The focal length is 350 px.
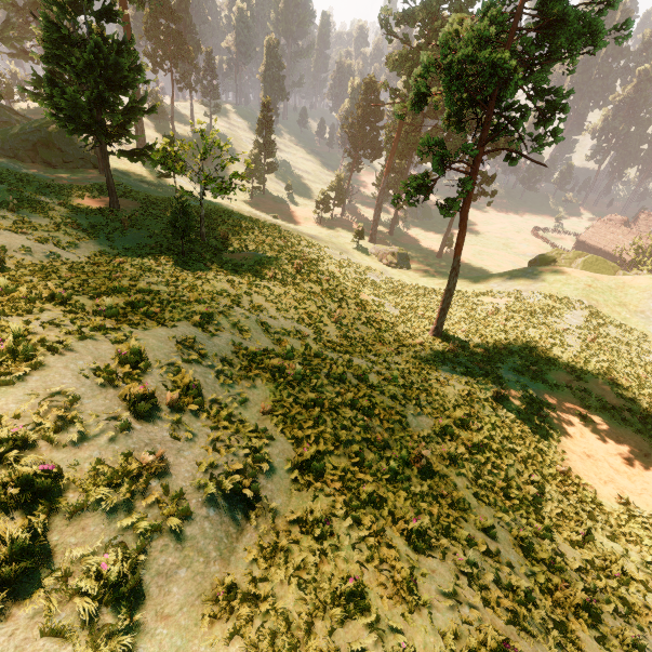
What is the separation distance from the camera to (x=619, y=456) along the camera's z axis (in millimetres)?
14445

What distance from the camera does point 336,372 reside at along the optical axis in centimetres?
1243

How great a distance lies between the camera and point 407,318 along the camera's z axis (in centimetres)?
2533

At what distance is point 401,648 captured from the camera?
4918 mm

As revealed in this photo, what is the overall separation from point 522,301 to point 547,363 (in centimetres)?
1420

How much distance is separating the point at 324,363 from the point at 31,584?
960 centimetres

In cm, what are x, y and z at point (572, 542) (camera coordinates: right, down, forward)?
(730, 640, 1048)

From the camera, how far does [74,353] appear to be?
24.0 ft

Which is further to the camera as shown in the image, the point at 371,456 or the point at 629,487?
the point at 629,487

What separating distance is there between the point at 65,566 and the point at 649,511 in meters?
16.7

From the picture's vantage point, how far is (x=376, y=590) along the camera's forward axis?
231 inches

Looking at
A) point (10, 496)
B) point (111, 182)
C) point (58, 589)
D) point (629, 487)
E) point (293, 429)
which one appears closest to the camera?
point (58, 589)

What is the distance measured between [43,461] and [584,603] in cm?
1066

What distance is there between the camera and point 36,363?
6.35 meters

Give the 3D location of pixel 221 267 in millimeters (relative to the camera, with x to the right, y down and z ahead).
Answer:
(-6403, -3577, 20934)

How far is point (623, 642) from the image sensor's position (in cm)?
703

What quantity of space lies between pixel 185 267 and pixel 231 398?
12513 millimetres

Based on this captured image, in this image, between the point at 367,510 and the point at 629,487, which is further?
the point at 629,487

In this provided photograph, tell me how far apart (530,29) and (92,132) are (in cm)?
2517

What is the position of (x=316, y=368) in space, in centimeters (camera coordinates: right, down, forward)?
(-36, 149, 1238)

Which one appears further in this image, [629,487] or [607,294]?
[607,294]

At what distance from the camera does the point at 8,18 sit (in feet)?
161

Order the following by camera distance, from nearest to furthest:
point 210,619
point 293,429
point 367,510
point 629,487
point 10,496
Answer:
point 10,496
point 210,619
point 367,510
point 293,429
point 629,487
